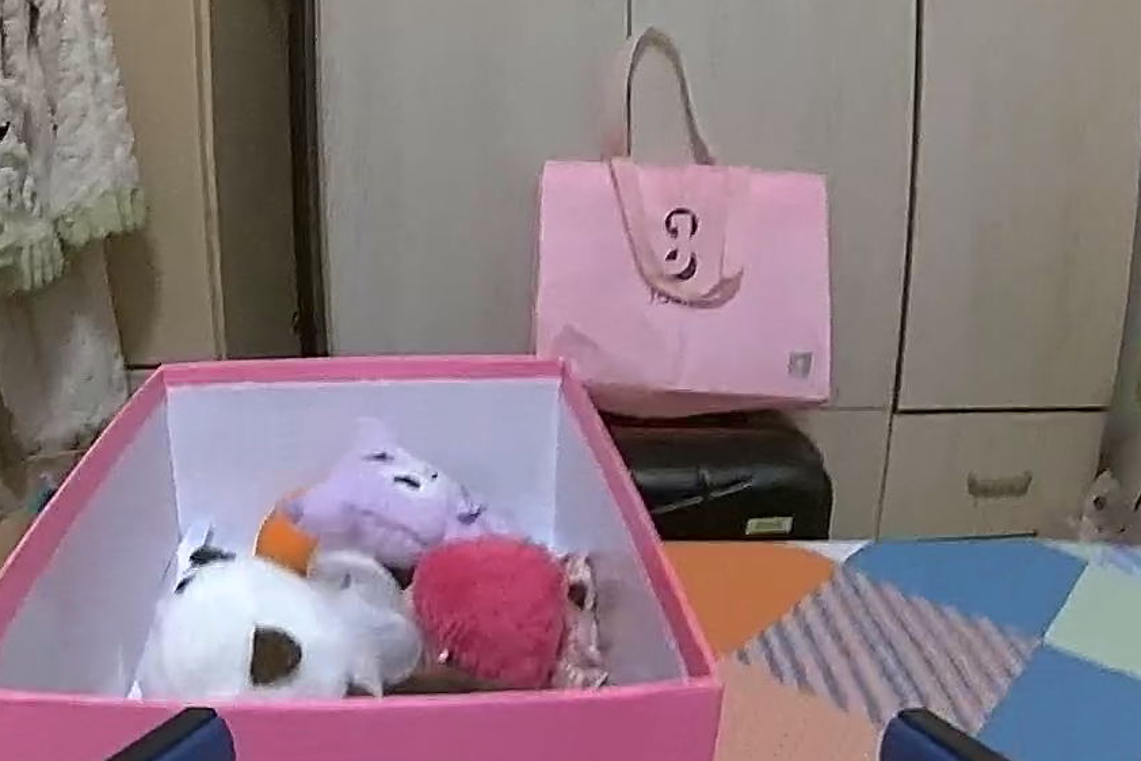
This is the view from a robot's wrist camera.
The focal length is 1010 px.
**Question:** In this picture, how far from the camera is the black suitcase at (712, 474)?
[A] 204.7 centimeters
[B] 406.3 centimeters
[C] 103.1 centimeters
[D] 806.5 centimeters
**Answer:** C

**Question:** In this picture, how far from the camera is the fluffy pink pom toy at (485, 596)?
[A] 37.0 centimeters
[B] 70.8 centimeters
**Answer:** A

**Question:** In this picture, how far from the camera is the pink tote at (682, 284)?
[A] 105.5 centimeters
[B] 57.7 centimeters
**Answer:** A

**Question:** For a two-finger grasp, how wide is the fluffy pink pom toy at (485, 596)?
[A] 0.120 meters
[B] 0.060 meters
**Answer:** B

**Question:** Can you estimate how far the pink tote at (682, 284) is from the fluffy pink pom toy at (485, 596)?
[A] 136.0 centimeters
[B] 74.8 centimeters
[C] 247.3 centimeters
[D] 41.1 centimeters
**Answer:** B

